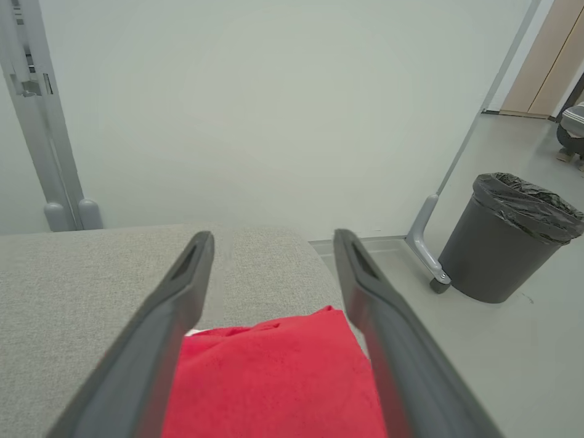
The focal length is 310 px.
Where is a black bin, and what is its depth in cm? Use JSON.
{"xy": [518, 223], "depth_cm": 80.2}
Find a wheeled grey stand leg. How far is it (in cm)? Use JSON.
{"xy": [442, 281], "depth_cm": 100.3}
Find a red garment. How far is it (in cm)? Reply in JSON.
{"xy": [275, 380], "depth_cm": 21.7}
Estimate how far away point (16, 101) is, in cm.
53.7
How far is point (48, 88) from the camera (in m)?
0.542
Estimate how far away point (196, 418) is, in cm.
19.1
